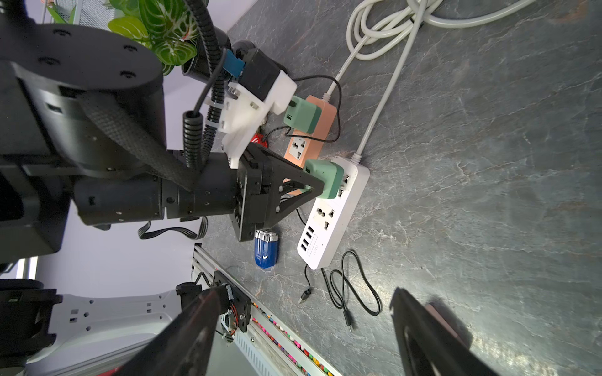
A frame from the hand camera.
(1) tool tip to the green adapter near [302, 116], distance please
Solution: My estimate: 255 millimeters.
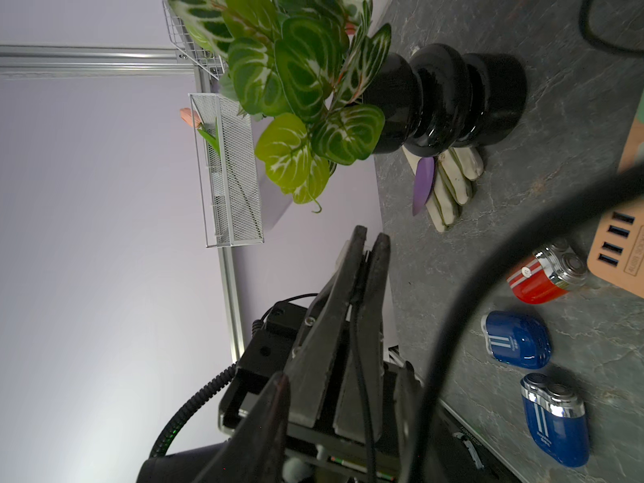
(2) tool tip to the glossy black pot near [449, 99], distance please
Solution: My estimate: 256 millimeters.
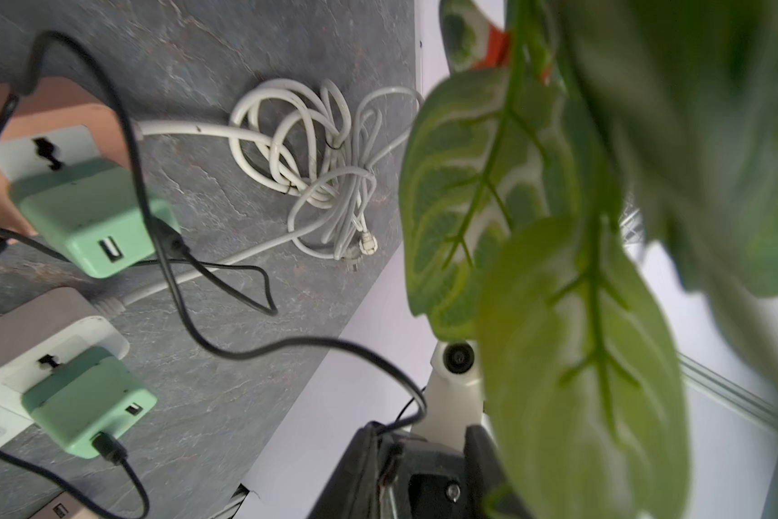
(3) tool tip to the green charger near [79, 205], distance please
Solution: My estimate: 166 millimeters.
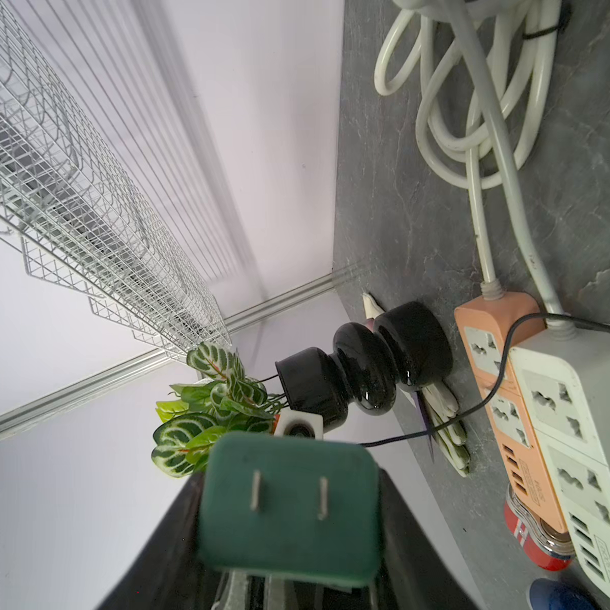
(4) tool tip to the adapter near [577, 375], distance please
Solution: My estimate: 169 millimeters.
